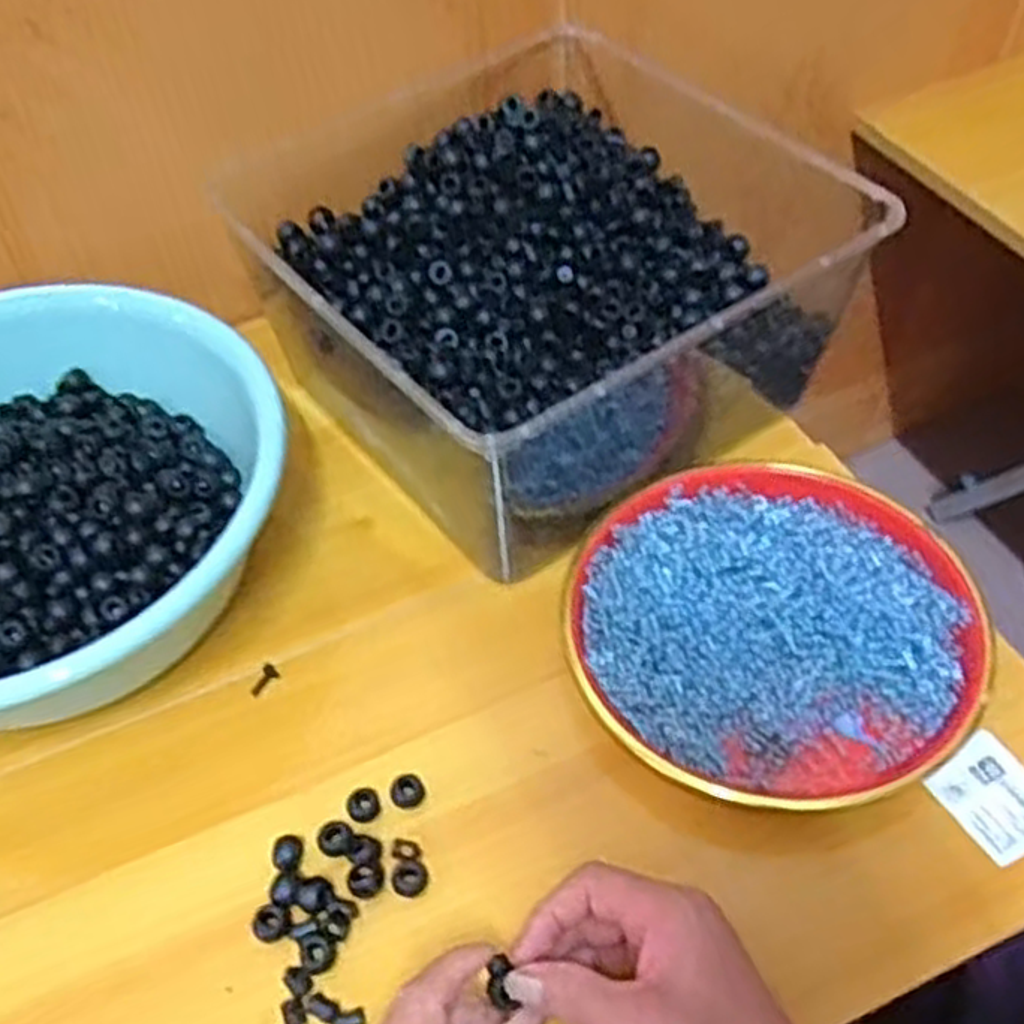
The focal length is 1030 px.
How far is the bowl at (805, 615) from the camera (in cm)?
56.3
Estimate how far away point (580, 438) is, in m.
0.589
